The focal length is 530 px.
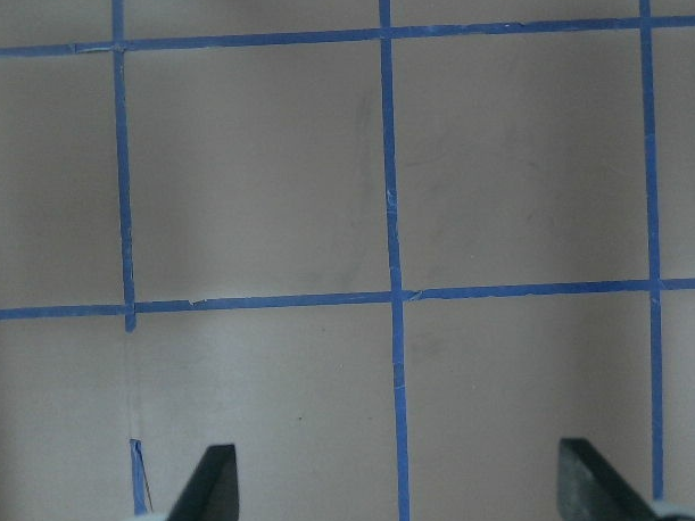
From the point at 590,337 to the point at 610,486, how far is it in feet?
1.330

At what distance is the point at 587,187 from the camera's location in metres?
0.482

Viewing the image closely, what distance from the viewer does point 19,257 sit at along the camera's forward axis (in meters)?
0.492

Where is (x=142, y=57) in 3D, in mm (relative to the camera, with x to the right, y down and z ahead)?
(-186, -185, 484)

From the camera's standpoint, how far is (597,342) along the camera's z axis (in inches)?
19.15

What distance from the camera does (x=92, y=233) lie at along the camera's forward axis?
49.0 cm

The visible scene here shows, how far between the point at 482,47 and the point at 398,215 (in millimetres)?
170

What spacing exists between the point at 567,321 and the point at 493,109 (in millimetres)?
206

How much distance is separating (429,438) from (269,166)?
292 millimetres

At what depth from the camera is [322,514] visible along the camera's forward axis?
0.495m

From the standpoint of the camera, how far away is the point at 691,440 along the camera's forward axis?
0.488 metres

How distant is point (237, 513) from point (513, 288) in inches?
15.27

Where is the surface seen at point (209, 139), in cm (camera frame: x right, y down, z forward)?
(-12.6, -11.1, 48.6)

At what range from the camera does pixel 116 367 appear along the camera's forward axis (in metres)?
0.494

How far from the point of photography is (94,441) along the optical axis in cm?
49.6

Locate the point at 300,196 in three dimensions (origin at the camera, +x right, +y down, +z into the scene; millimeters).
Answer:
(-43, -59, 486)

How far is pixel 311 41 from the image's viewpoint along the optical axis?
0.481m

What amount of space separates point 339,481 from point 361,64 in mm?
386
